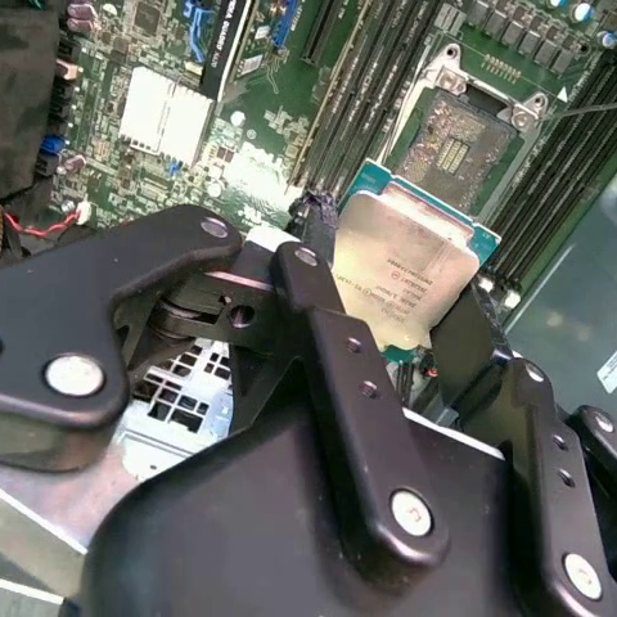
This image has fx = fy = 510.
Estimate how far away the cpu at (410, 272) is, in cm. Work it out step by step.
Physical span ~ 4.2 cm
Edge pixels: (336, 226), (455, 301)
Span in the image = sqrt((455 - 336)**2 + (301 - 226)**2) = 141 px
Distance = focal length * physical span / span in the image = 510 * 4.2 / 141 = 15.2 cm
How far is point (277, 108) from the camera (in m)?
0.290
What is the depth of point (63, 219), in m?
0.328
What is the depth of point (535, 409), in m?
0.105
